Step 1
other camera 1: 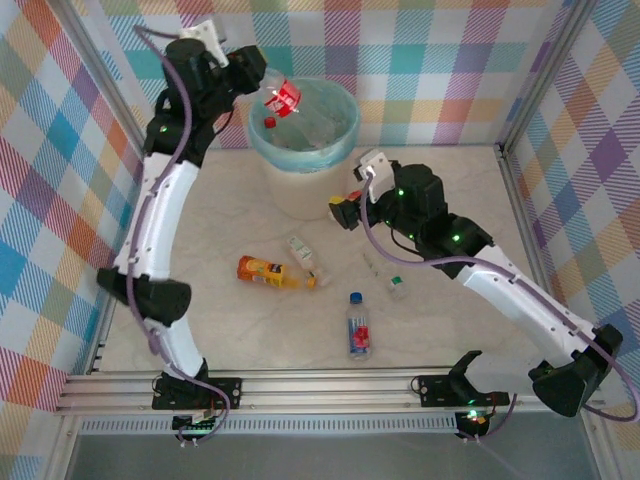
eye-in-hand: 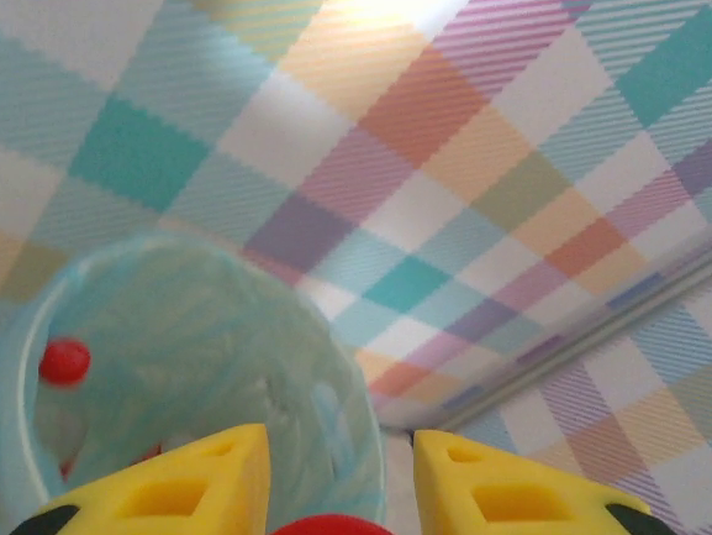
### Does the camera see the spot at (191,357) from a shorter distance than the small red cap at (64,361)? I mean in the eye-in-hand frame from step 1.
No.

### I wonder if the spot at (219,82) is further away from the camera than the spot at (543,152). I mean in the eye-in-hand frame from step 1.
No.

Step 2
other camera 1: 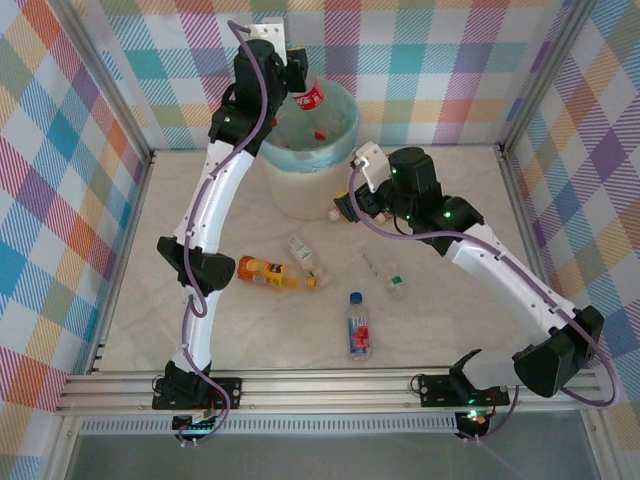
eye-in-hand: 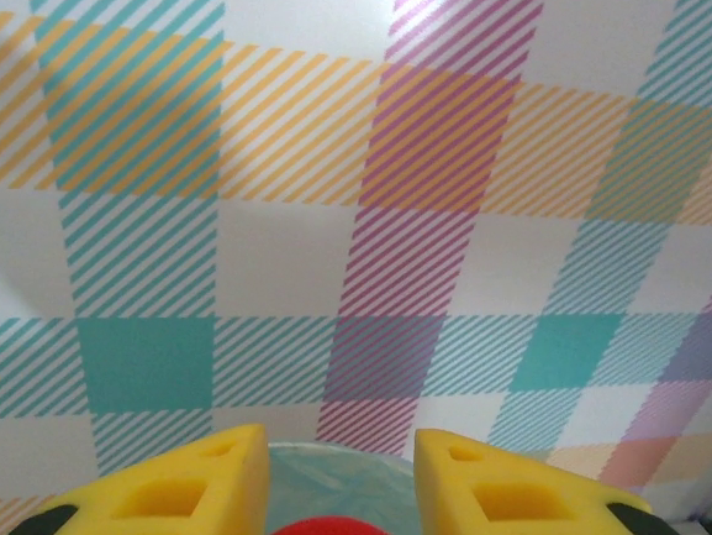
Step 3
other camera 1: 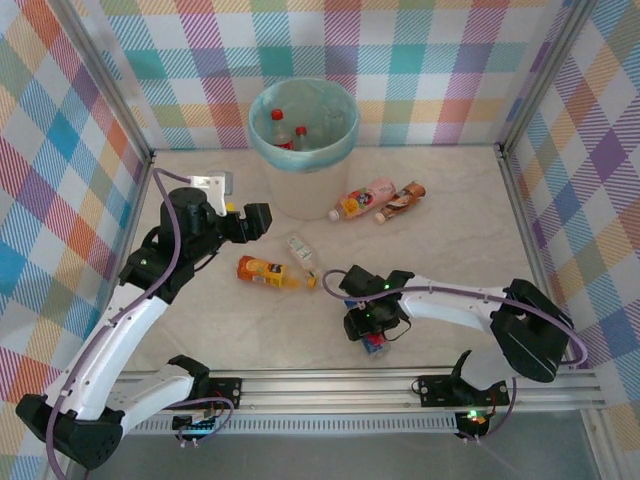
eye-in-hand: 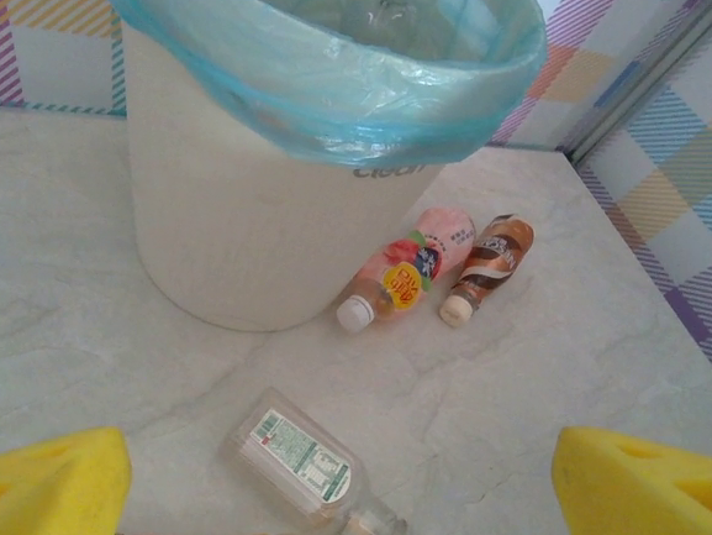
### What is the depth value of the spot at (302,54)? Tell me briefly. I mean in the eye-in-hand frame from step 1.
Roughly 368 millimetres.

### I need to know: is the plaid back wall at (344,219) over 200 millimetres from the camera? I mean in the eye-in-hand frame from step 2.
Yes.

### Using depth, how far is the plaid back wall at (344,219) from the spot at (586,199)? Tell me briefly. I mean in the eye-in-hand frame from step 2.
Roughly 180 millimetres in a straight line.

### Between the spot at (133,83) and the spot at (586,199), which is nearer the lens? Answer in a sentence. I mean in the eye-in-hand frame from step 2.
It looks like the spot at (133,83) is nearer.

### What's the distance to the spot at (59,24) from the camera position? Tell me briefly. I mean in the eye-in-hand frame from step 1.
Somewhere near 310 millimetres.

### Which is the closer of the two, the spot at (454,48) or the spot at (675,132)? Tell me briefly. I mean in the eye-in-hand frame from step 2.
The spot at (454,48), it seems.

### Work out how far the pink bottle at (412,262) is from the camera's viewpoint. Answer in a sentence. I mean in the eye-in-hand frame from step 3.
Its depth is about 476 millimetres.

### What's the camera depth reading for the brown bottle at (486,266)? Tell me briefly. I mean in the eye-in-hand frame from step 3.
About 544 millimetres.

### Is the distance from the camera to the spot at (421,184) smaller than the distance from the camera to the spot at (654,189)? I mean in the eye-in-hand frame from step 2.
Yes.

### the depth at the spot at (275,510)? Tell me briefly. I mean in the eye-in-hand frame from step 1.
Around 412 millimetres.

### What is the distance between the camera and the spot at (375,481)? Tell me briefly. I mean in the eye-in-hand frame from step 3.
Close to 406 millimetres.

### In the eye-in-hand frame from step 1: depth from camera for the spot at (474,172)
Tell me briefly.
About 501 millimetres.

